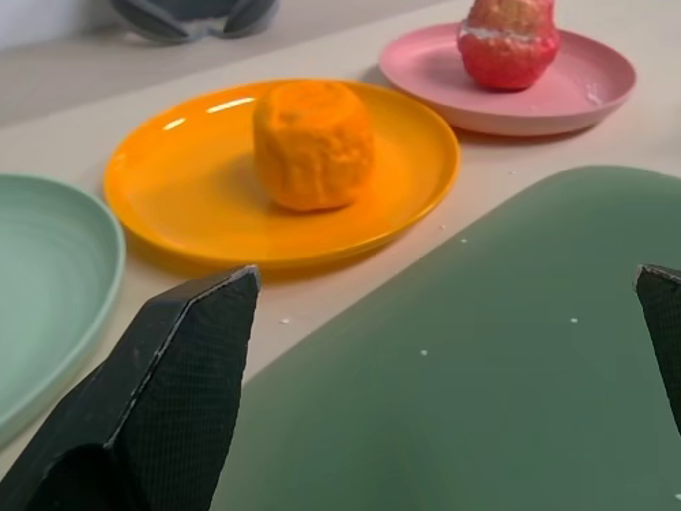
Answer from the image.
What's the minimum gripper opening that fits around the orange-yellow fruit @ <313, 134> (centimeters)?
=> Around 6.0 centimeters across.
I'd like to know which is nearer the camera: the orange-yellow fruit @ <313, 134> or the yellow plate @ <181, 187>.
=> The orange-yellow fruit is closer.
